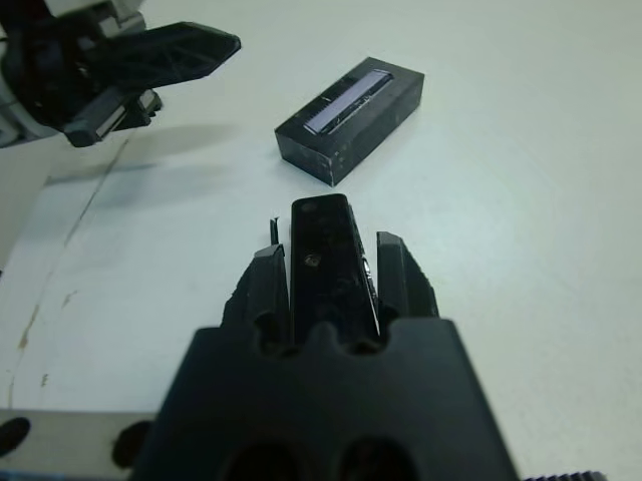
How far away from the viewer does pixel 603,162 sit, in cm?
That's 20.4 cm.

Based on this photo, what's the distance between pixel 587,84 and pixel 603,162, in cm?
Approximately 9.8 cm.

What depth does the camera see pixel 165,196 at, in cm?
Close to 22.9 cm.

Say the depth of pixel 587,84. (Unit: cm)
The depth is 24.9 cm.

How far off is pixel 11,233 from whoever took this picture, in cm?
Approximately 22.6 cm.

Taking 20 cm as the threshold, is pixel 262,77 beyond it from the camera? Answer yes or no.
Yes

